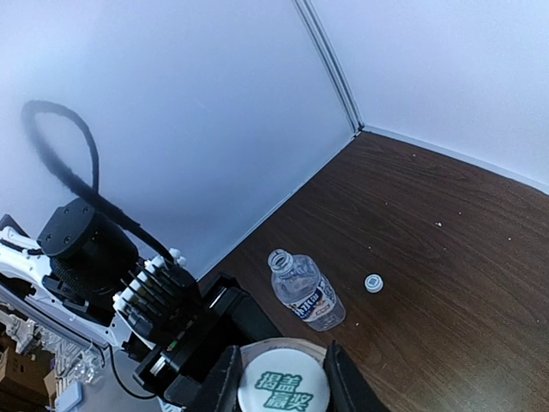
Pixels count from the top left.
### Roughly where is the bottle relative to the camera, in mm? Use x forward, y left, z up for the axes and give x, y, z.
(370, -31, -109)

